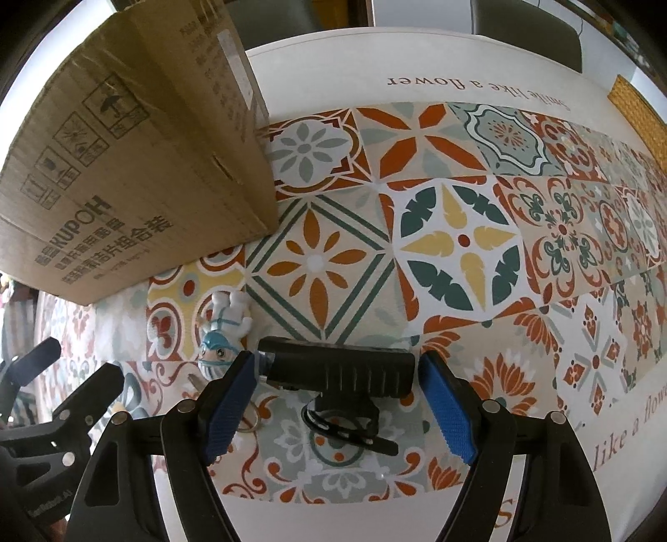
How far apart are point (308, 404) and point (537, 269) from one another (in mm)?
159

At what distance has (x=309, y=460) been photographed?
4.60 inches

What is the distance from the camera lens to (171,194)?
93 mm

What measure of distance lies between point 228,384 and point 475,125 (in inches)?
10.04

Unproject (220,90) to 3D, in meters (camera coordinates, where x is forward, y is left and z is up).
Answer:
(0.079, 0.051, 0.086)

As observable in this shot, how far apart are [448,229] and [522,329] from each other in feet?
0.249

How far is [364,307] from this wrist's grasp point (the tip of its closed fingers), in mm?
30

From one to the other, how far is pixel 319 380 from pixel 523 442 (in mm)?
81

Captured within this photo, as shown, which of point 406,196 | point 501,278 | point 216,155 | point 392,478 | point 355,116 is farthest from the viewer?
point 355,116

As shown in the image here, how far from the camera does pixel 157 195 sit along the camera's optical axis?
0.296ft

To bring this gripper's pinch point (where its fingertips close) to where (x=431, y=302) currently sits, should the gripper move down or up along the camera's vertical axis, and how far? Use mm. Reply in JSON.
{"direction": "up", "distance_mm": 28}

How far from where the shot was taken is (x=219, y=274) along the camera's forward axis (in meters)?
0.156

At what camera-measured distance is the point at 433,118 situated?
176 mm

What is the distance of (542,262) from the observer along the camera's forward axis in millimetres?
129

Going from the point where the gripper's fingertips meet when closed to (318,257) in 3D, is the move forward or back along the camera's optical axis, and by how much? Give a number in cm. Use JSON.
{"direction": "forward", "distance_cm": 2.1}

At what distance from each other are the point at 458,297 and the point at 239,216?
127 mm

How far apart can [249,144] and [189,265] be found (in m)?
0.097

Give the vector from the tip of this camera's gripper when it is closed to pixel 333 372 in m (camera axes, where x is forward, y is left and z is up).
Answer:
(-0.029, 0.003, 0.002)

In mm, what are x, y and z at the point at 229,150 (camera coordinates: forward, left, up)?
(90, 45, 57)

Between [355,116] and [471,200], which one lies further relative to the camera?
[355,116]

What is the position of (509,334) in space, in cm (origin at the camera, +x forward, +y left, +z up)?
(12.2, -9.8, -2.7)

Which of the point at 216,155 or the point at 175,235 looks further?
the point at 175,235

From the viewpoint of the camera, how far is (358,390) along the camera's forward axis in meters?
0.100

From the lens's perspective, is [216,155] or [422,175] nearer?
[216,155]

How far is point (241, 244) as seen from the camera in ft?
0.525

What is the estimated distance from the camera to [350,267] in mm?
145

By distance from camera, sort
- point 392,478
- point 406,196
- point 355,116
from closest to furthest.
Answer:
point 392,478 < point 406,196 < point 355,116
